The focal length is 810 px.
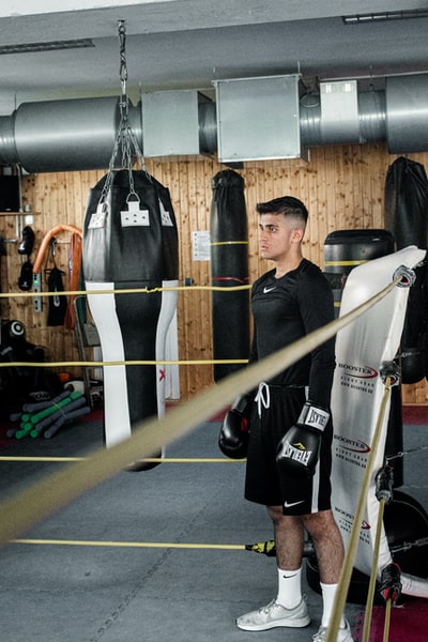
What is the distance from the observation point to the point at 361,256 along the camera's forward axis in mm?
4598

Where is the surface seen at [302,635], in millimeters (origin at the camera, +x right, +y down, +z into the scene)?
(331, 1178, 3035)

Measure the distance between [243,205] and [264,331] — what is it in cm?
418

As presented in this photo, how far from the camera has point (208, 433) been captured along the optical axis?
7.02m

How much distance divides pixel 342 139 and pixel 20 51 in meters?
2.39

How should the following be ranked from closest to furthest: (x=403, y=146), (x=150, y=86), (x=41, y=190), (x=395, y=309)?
(x=395, y=309), (x=403, y=146), (x=150, y=86), (x=41, y=190)

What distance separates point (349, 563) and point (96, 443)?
18.7 ft

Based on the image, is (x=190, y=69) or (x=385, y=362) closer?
(x=385, y=362)

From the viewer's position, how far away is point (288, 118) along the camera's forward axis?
584 centimetres

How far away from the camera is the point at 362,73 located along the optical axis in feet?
22.8

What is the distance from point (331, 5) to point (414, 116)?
224cm

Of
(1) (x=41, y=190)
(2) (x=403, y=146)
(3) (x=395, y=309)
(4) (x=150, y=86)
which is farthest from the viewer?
(1) (x=41, y=190)

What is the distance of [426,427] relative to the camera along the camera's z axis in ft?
22.7

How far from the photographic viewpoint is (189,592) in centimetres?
349

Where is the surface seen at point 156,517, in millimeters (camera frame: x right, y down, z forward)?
(-329, 1129, 4652)

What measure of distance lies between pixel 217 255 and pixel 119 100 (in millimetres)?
1677

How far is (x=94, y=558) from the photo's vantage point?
157 inches

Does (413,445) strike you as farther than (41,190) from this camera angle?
No

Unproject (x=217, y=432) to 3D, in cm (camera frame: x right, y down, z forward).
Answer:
(3, 97, 704)

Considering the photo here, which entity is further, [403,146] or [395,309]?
[403,146]

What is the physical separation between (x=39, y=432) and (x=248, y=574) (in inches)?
150

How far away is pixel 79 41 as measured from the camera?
17.3ft

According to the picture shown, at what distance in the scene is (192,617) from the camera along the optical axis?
3215mm
